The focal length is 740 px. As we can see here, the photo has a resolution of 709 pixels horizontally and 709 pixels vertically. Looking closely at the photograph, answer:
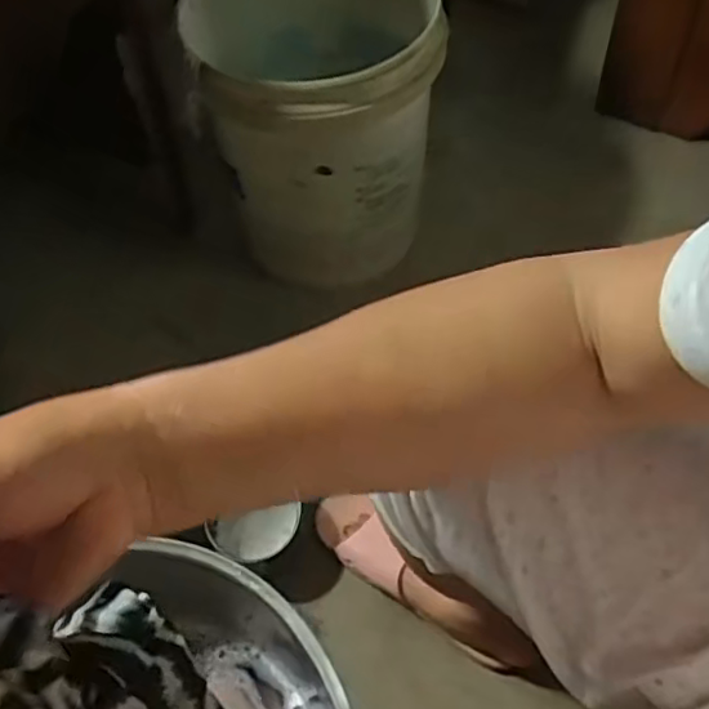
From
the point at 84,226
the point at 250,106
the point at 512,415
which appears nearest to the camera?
the point at 512,415

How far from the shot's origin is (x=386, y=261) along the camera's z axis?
3.152 feet

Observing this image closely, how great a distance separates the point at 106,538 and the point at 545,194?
3.118 feet

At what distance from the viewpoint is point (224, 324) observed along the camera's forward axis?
3.571 ft

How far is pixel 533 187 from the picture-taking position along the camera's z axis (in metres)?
1.089

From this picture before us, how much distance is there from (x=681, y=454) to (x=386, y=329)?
6.67 inches

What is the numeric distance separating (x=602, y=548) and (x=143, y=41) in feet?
2.319

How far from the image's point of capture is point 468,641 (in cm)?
73.2

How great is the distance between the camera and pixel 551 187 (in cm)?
109.6

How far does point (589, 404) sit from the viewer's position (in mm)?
327

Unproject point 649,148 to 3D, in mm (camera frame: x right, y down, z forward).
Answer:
(437, -307, 1118)

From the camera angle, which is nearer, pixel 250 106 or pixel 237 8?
pixel 250 106

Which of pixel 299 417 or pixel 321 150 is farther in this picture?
pixel 321 150

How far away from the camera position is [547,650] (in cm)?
42.6

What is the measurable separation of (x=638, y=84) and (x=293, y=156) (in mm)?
602

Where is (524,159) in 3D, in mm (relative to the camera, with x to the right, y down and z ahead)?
(251, -291, 1106)

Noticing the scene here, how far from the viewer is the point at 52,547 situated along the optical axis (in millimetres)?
269

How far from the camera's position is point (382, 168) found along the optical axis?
0.843 m

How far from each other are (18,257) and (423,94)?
0.639 m

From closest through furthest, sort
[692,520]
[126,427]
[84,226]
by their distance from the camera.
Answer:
1. [126,427]
2. [692,520]
3. [84,226]

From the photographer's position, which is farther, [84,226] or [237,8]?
[84,226]

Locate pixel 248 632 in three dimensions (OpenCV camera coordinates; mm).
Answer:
(-85, 219, 592)

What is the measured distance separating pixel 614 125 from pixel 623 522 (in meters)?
0.904
